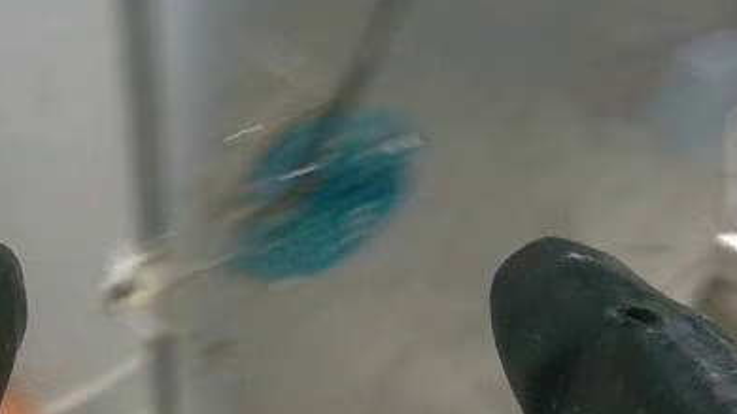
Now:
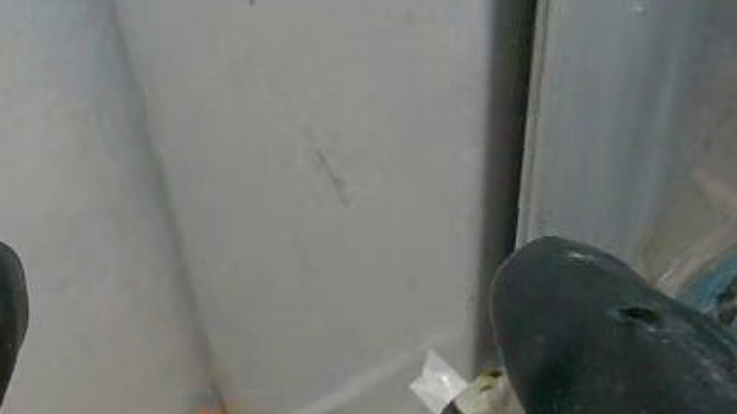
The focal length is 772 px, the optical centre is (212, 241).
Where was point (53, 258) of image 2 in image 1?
out of view
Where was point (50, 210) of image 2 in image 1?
out of view
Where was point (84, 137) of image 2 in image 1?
out of view
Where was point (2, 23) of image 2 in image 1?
out of view
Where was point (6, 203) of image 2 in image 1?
out of view
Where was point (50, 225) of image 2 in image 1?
out of view
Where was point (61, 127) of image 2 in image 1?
out of view
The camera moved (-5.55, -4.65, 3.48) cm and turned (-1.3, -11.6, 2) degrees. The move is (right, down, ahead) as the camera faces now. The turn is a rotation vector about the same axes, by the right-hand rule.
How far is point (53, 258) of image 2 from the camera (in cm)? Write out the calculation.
Match in image 1: out of view, so can't triangulate
Depth by eye ≈ 66.3 cm
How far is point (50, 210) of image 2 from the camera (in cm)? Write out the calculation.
Match in image 1: out of view, so can't triangulate
Depth by eye ≈ 63.5 cm
